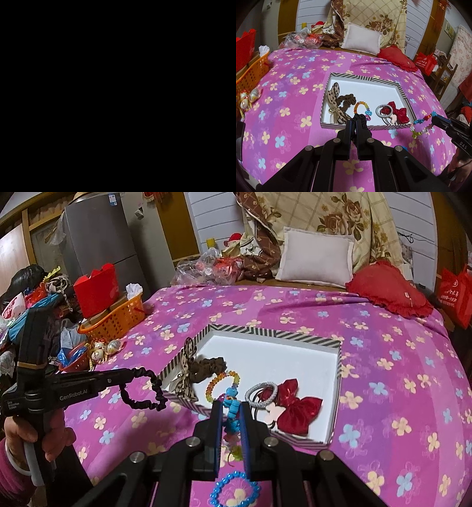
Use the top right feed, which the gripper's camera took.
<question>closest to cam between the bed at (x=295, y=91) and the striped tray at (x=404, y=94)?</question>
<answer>The bed</answer>
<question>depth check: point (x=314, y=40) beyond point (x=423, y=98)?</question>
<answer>Yep</answer>
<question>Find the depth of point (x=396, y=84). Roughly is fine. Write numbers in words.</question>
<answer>Four hundred fifteen millimetres</answer>
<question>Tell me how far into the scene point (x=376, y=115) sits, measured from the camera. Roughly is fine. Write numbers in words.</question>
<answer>Three hundred one millimetres</answer>
